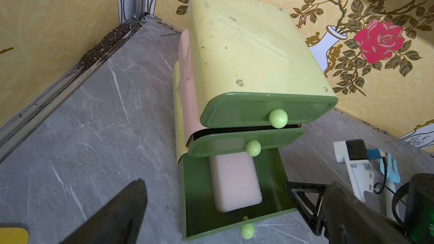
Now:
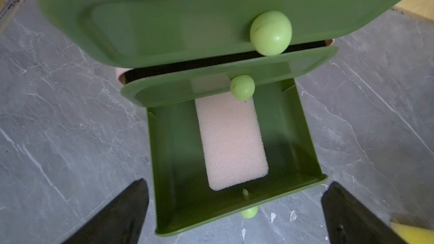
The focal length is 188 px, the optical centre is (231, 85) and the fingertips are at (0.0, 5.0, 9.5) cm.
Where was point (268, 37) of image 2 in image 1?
[278, 119]
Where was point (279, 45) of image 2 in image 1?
[282, 123]
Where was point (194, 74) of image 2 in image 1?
[234, 135]
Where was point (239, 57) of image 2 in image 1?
[261, 128]
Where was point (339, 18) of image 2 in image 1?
[305, 115]
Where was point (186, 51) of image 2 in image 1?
[239, 122]
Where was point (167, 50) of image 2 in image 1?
[232, 121]
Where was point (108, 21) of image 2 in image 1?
[224, 107]
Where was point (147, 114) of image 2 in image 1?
[175, 167]
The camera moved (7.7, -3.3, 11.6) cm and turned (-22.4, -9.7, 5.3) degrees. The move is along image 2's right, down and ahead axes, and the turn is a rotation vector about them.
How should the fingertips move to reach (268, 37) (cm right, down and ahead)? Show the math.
In image 1: (278, 119)
Lens distortion: small
Corrected for the turn = (278, 119) rotated by (22.4, 9.7, -5.3) degrees = (314, 38)
Shift in x = 314 - 268 = 46 px
Pixels from centre = 314 - 231 = 83 px
Depth = (focal length * move right - pixels from centre * move ahead) / shift = (188 * 7.7 - 83 * 11.6) / 46 = (1447.6 - 962.8) / 46 = 484.8 / 46 = 10.5 cm
Right of the camera: about 2.1 cm
Down from the camera: about -2.5 cm
Offset = (right, down, depth) - fingertips = (2.1, -2.5, 10.5) - (0.0, 5.0, 9.5) = (2.1, -7.5, 1.0) cm
If I closed now, would that point be between the fingertips? no
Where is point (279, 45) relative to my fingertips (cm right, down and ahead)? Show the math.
In image 1: (282, 123)
Lens distortion: small
Corrected for the turn = (282, 123) rotated by (22.4, 9.7, -5.3) degrees = (319, 42)
Shift in x = 319 - 279 = 40 px
Pixels from centre = 319 - 231 = 88 px
Depth = (focal length * move right - pixels from centre * move ahead) / shift = (188 * 7.7 - 88 * 11.6) / 40 = (1447.6 - 1020.8) / 40 = 426.8 / 40 = 10.7 cm
Right of the camera: about 2.7 cm
Down from the camera: about -2.1 cm
Offset = (right, down, depth) - fingertips = (2.7, -2.1, 10.7) - (0.0, 5.0, 9.5) = (2.7, -7.1, 1.2) cm
If I closed now, would that point be between the fingertips? no
